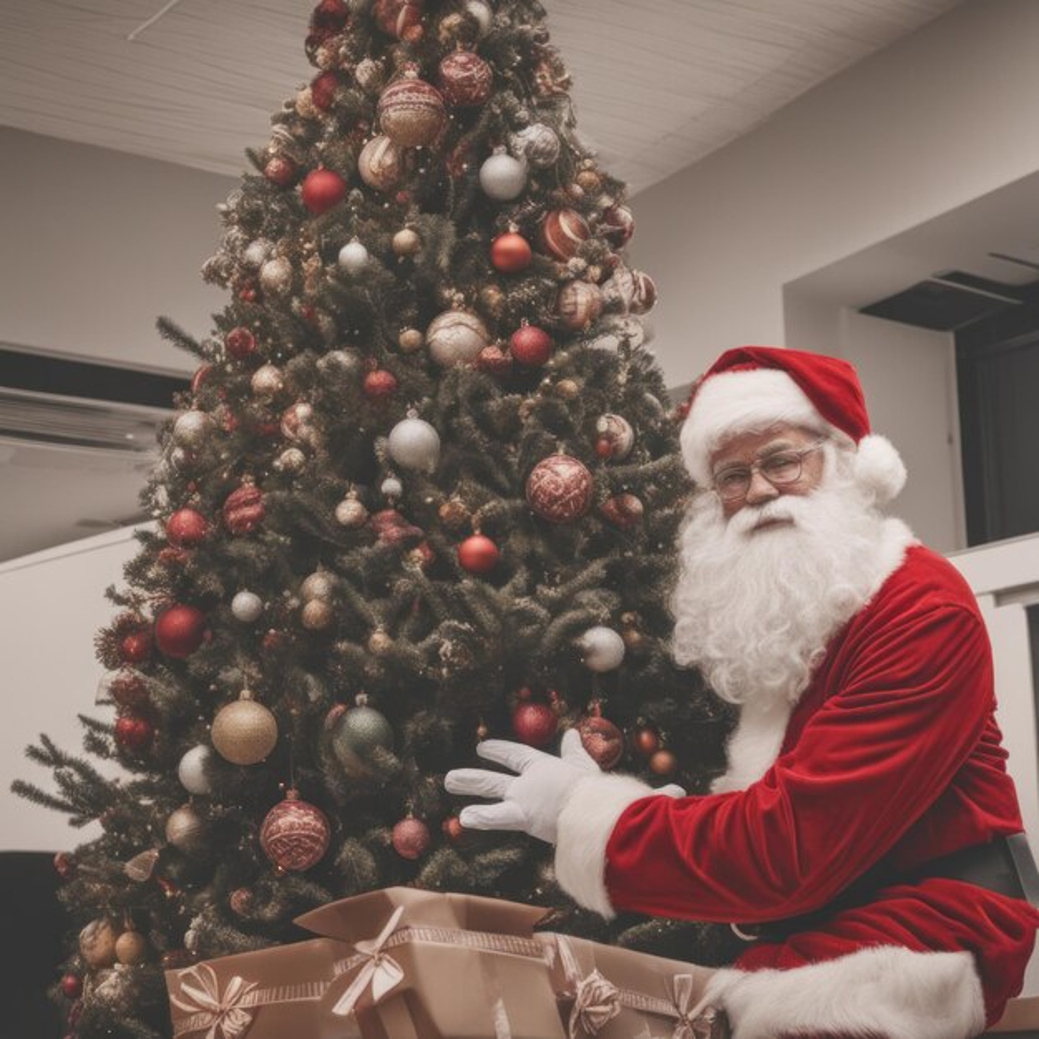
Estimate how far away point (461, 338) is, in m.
2.391
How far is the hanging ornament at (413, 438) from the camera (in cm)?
232.4
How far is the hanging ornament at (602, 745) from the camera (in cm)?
227.9
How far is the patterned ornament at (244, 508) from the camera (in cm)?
246.3
